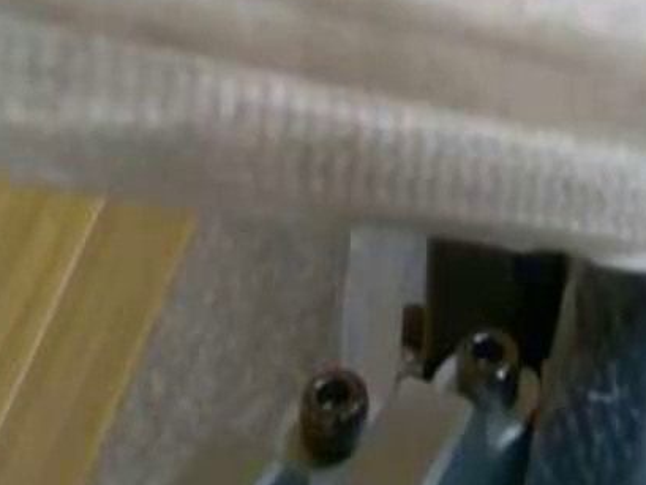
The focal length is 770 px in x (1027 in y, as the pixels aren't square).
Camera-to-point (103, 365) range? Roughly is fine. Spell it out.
thirty-eight centimetres
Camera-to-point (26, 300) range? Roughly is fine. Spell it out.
thirty-three centimetres
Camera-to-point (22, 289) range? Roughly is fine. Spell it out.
thirty-three centimetres
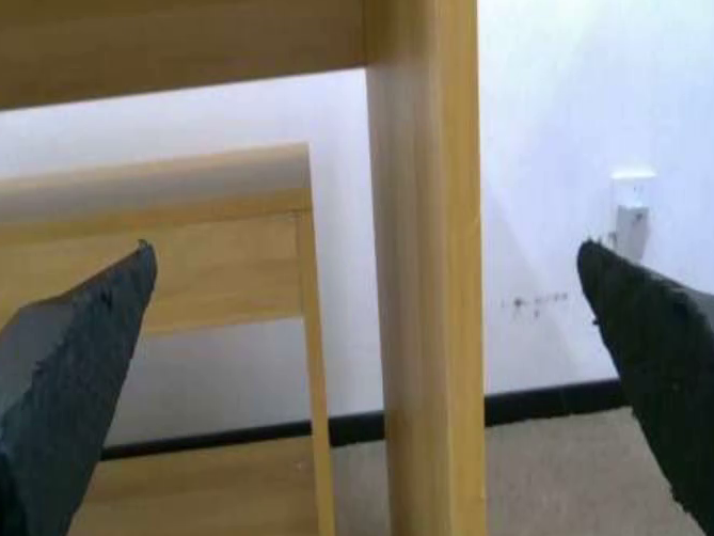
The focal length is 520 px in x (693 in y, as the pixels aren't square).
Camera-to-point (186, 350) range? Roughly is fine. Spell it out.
one hundred centimetres
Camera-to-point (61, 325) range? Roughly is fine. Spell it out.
nine centimetres
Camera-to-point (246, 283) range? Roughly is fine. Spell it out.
forty-seven centimetres
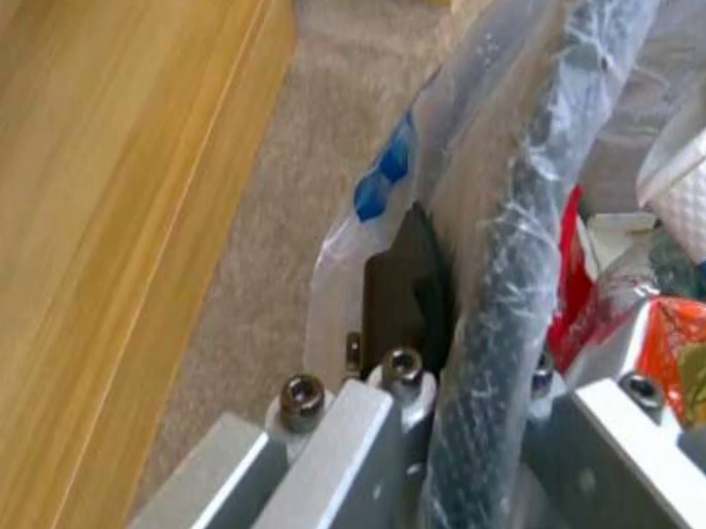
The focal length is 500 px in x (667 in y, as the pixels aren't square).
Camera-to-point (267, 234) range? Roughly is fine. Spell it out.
forty-seven centimetres
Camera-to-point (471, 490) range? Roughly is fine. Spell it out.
nine centimetres
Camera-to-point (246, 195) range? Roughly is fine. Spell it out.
forty-eight centimetres
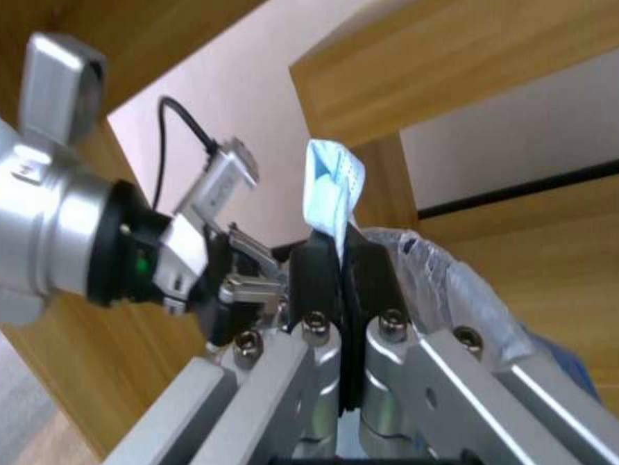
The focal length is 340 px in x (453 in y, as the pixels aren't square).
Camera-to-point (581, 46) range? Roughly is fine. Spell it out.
twenty-nine centimetres
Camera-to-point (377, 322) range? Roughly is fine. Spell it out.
ten centimetres
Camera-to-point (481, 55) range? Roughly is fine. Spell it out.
thirty-one centimetres
